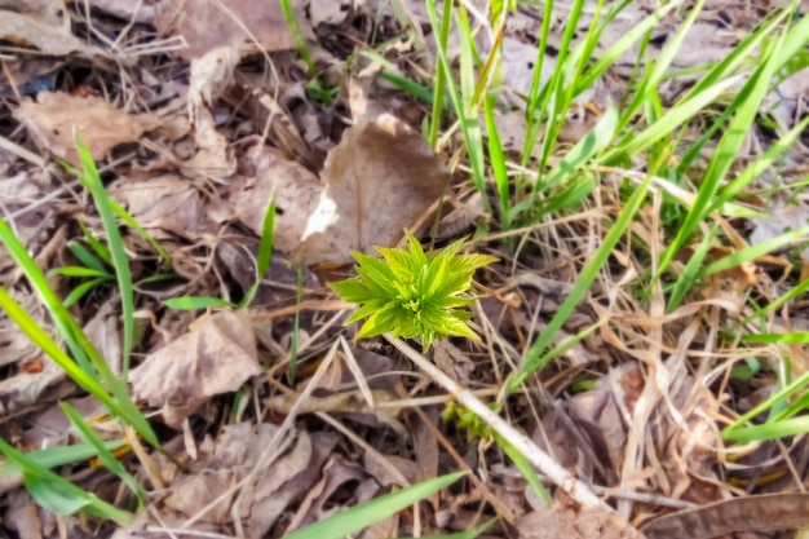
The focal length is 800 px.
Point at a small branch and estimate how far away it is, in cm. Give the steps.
Pixel: (505, 432)
Edges: (387, 334), (630, 528)
Apparent span = √((630 - 387)² + (528 - 334)²) = 311 px
Physical span ≈ 10.0 cm
Depth = focal length × physical span / apparent span = 800 × 10.0 / 311 = 25.7 cm
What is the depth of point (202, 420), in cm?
28.6
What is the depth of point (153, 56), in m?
0.36
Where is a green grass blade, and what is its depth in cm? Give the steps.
Pixel: (725, 151)
Edges: (658, 275), (782, 38)
Apparent span = √((782 - 658)² + (275 - 38)²) = 267 px
Physical span ≈ 8.8 cm
Depth = focal length × physical span / apparent span = 800 × 8.8 / 267 = 26.4 cm
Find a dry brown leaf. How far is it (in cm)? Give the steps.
Pixel: (371, 190)
Edges: (309, 264), (419, 135)
Apparent span = √((419 - 309)² + (264 - 135)²) = 170 px
Physical span ≈ 5.7 cm
Depth = focal length × physical span / apparent span = 800 × 5.7 / 170 = 26.8 cm
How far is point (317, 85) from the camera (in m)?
0.34
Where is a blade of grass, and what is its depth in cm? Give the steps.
Pixel: (114, 247)
Edges: (80, 133), (124, 381)
Apparent span = √((124 - 80)² + (381 - 133)²) = 252 px
Physical span ≈ 7.8 cm
Depth = focal length × physical span / apparent span = 800 × 7.8 / 252 = 24.8 cm
